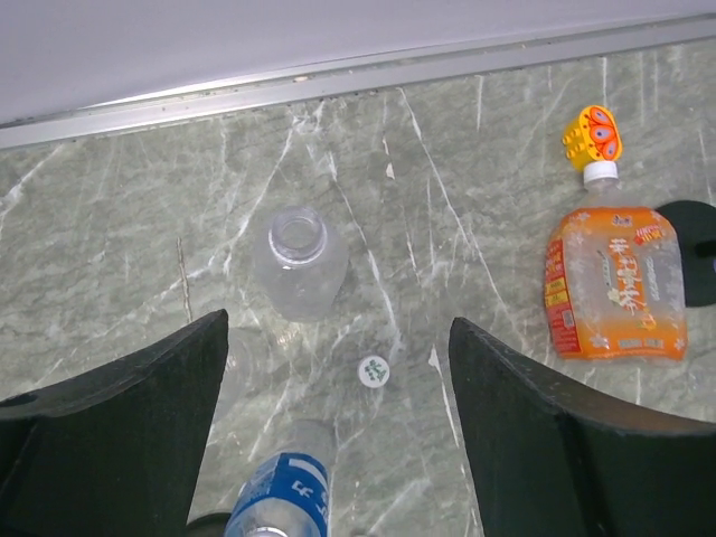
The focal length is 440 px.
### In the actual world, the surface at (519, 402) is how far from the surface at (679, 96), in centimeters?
57.6 cm

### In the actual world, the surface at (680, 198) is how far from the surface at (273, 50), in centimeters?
46.3 cm

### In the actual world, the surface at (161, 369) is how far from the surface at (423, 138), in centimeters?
41.5 cm

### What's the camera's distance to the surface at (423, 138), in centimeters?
46.3 cm

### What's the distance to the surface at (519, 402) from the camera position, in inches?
3.3 in

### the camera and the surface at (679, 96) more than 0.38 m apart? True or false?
true

